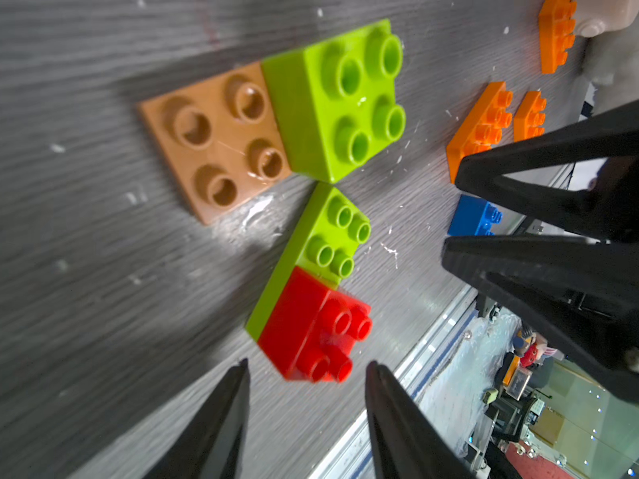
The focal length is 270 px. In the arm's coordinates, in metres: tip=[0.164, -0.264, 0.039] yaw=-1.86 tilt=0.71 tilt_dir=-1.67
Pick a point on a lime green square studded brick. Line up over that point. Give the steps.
Lime green square studded brick: at (337, 98)
Going straight down, the gripper lands at: (262, 341)
Gap right in the image ≈ 0.007 m
Gap up in the image ≈ 0.086 m
Image right, in the arm's axes = (cos(yaw), sin(yaw)) = (cos(-1.86), sin(-1.86)) = (-0.285, -0.958)
Image up, in the arm's axes = (-sin(yaw), cos(yaw)) = (0.958, -0.285)
Move = gap right × image right + gap up × image up = 0.007 × (-0.285, -0.958) + 0.086 × (0.958, -0.285) = (0.080, -0.031) m
New position = tip + move = (0.164, -0.264) + (0.080, -0.031) = (0.244, -0.295) m
Distance to move = √(0.080² + (-0.031)²) = 0.086 m
Lined up already (within 0.02 m)? 0.086 ≥ 0.02, so no
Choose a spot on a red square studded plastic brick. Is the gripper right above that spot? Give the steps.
Red square studded plastic brick: at (311, 332)
Going straight down, the gripper lands at: (262, 341)
Gap right in the image ≈ 0.001 m
Gap up in the image ≈ 0.022 m
Image right, in the arm's axes = (cos(yaw), sin(yaw)) = (cos(-1.86), sin(-1.86)) = (-0.285, -0.958)
Image up, in the arm's axes = (-sin(yaw), cos(yaw)) = (0.958, -0.285)
Move = gap right × image right + gap up × image up = 0.001 × (-0.285, -0.958) + 0.022 × (0.958, -0.285) = (0.021, -0.007) m
New position = tip + move = (0.164, -0.264) + (0.021, -0.007) = (0.185, -0.271) m
Distance to move = √(0.021² + (-0.007)²) = 0.022 m
Lined up (within 0.02 m)? 0.022 ≥ 0.02, so no
